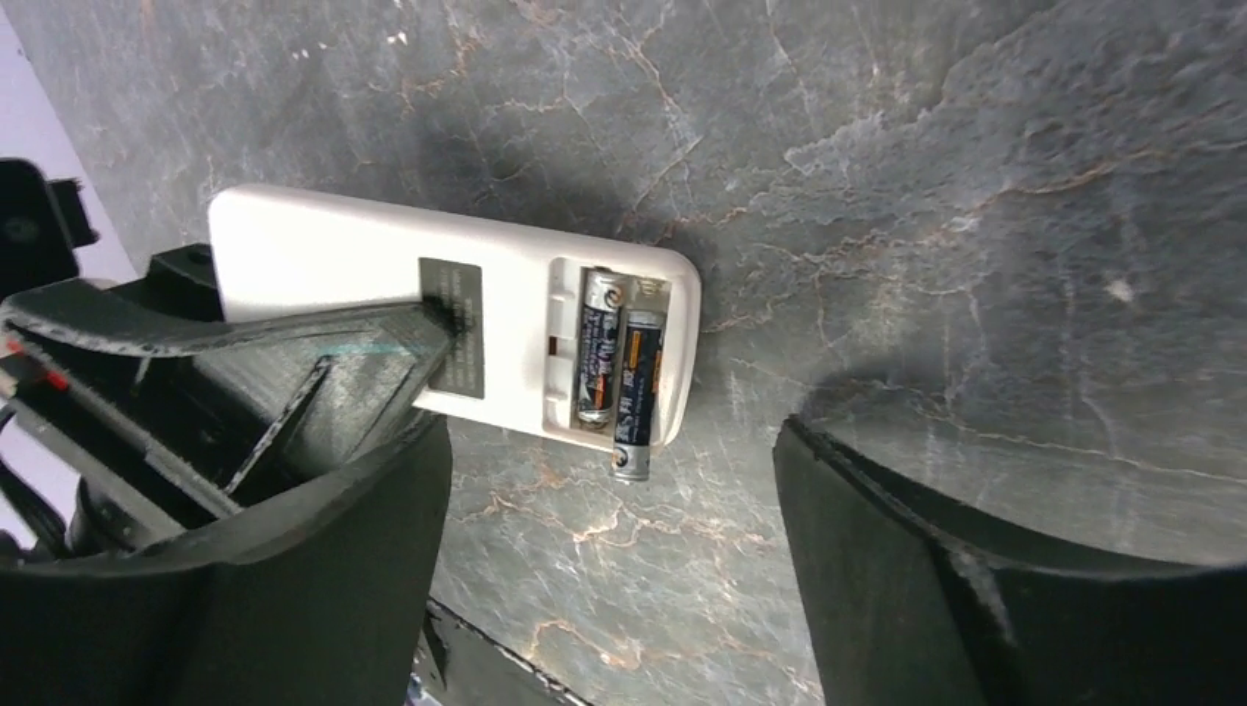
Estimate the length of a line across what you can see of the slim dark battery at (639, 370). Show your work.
Actual span ≈ 4.3 cm
Opposite edges: (628, 481), (646, 310)
Span in the image = sqrt((646 - 628)^2 + (481 - 310)^2) = 172 px
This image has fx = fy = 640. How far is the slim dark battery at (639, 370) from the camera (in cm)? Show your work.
Depth = focal length * actual span / span in the image = 640 * 4.3 / 172 = 16.0 cm
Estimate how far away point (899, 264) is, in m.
0.122
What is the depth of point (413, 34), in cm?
18.3
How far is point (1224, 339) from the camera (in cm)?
9.6
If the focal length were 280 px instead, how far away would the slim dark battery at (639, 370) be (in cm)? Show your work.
Depth = focal length * actual span / span in the image = 280 * 4.3 / 172 = 7.0 cm
